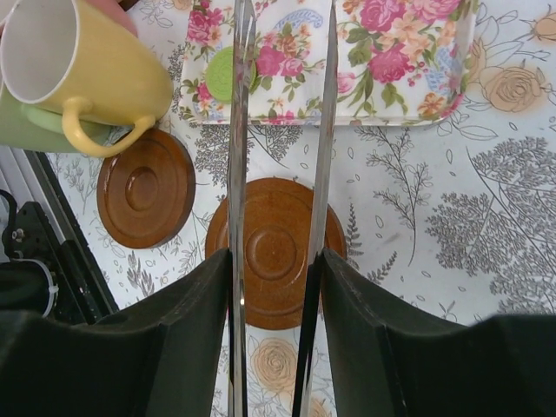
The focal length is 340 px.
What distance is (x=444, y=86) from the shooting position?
8.38 inches

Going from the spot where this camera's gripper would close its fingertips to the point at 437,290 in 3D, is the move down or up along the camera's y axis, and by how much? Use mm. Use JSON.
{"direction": "down", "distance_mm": 29}

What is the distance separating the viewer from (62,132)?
253mm

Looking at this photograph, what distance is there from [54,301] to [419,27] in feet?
1.315

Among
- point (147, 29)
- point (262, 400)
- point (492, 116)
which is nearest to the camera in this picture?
point (492, 116)

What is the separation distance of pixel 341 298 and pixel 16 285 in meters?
0.344

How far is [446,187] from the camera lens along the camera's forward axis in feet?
0.696

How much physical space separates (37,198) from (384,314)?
0.437m

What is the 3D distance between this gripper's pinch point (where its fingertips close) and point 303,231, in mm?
92

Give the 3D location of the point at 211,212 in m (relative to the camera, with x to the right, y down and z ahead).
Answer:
(-0.055, 0.000, 0.283)

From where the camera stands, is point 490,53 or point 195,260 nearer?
point 490,53

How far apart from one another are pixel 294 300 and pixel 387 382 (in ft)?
0.598

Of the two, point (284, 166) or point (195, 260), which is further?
point (195, 260)

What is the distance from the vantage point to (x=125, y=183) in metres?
0.314

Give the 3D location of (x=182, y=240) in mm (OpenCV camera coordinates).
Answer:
(-83, 24, 294)

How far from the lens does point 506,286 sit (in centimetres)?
19.6

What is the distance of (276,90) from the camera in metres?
0.261

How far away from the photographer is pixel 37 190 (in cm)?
39.1

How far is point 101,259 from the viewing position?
0.334 meters

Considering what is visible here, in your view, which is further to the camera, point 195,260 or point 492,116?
point 195,260

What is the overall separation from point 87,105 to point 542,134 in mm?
288

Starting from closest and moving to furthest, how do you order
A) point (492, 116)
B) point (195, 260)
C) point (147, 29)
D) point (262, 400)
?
point (492, 116)
point (262, 400)
point (195, 260)
point (147, 29)

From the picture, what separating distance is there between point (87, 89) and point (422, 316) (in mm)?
245

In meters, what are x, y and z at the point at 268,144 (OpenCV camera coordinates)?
(-0.007, -0.052, 0.265)

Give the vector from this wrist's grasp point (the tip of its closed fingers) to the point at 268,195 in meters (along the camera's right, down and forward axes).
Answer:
(-0.006, -0.031, 0.101)

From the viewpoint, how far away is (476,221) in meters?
0.204

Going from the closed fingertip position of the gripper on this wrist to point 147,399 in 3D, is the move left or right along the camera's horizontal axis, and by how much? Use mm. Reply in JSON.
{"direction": "left", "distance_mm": 23}
